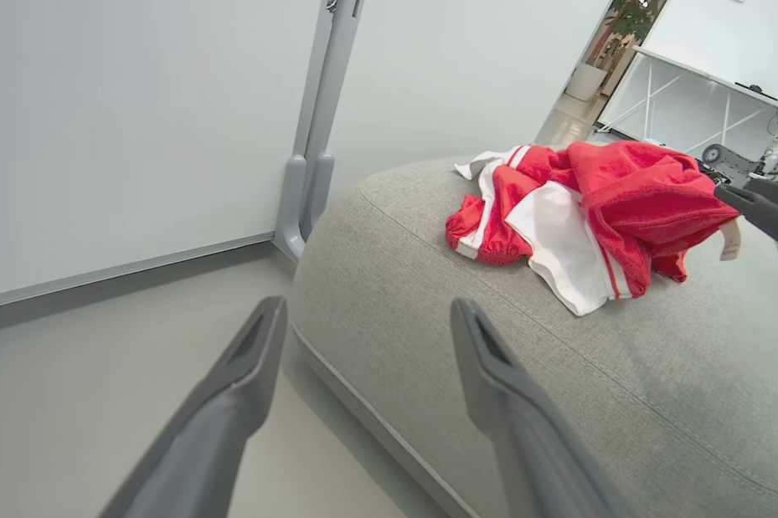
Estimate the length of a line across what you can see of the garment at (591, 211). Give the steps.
Actual span ~ 16.5 cm
Endpoints: (590, 144), (593, 309)
Span in pixels = sqrt((593 - 590)**2 + (309 - 144)**2) = 165 px
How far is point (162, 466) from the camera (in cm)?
6.2
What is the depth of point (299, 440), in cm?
57.0
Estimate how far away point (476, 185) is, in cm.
50.6
